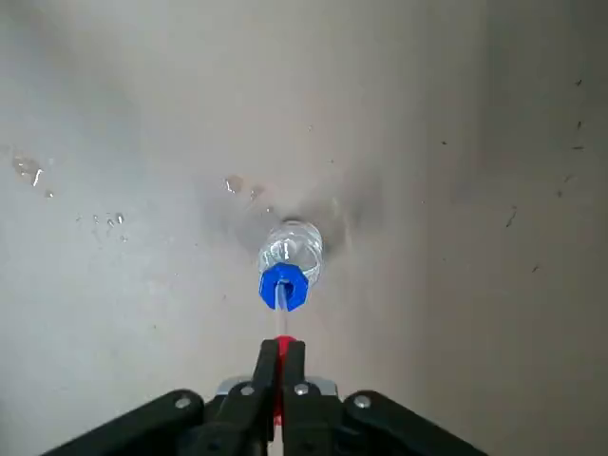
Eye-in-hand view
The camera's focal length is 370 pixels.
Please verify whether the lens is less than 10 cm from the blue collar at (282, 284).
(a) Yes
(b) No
(b)
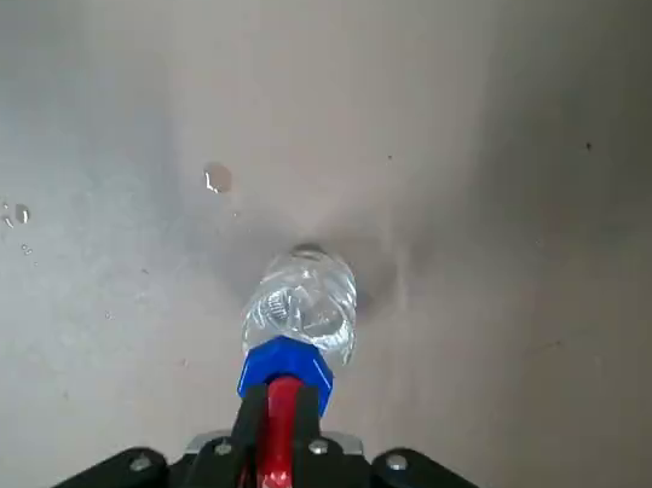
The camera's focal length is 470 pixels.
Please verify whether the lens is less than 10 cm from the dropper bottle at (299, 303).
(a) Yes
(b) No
(b)
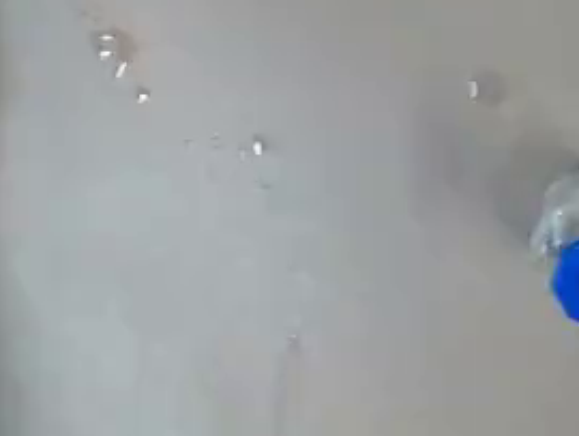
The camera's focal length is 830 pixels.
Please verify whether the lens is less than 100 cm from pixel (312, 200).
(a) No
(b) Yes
(b)
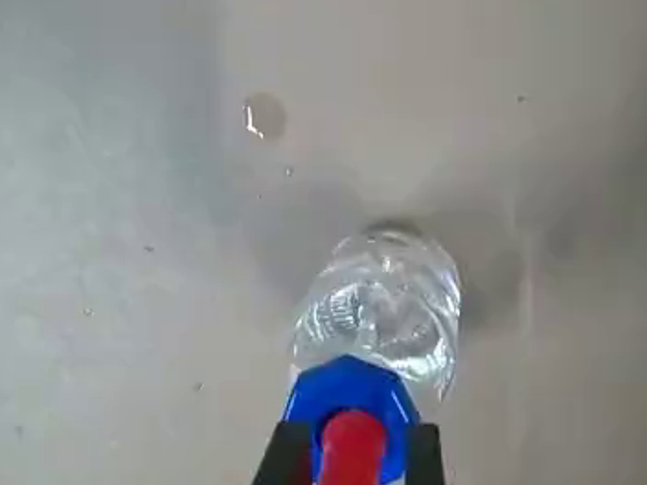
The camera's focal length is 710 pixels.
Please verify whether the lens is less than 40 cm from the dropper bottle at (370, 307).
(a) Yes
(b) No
(a)
